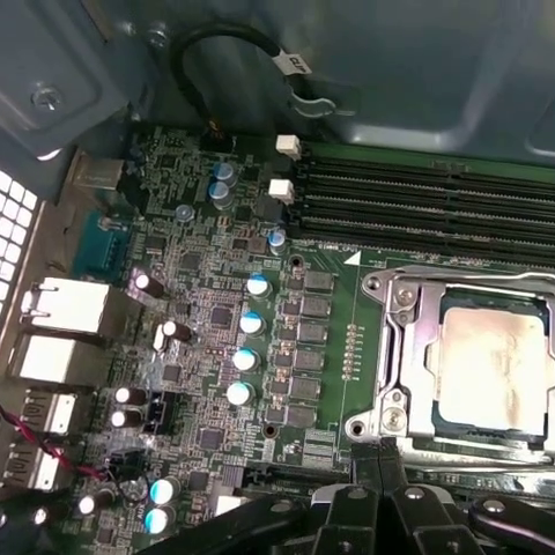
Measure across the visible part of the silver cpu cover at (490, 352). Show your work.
Actual size ~ 7.4 cm
Edge pixels: (482, 471), (496, 275)
Apparent size = sqrt((496 - 482)**2 + (471 - 275)**2) = 196 px
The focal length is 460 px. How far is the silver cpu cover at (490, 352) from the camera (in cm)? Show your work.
Distance = focal length * actual size / apparent size = 460 * 7.4 / 196 = 17.4 cm
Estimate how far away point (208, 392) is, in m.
0.173
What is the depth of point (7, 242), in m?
0.141
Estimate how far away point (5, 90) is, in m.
0.120
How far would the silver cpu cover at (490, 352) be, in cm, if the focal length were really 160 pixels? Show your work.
Distance = focal length * actual size / apparent size = 160 * 7.4 / 196 = 6.0 cm
